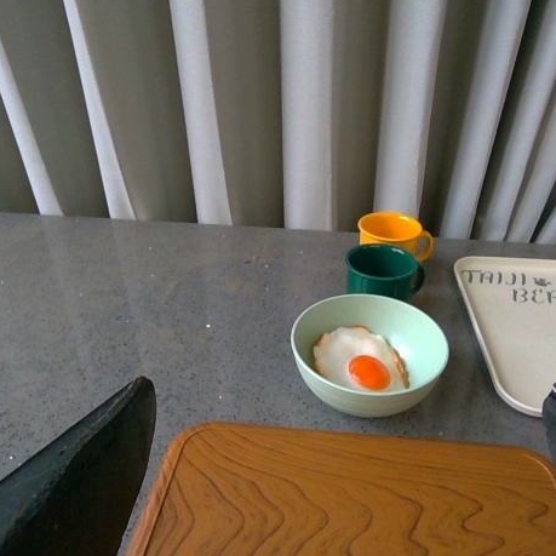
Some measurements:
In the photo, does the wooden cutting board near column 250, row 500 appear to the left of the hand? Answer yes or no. yes
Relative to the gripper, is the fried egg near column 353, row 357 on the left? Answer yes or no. no
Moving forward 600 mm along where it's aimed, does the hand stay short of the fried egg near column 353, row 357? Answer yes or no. no
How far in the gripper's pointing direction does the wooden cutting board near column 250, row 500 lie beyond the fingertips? 136 mm
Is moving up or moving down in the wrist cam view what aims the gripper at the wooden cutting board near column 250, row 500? down
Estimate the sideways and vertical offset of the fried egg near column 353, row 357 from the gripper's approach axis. right: 37 mm; down: 196 mm
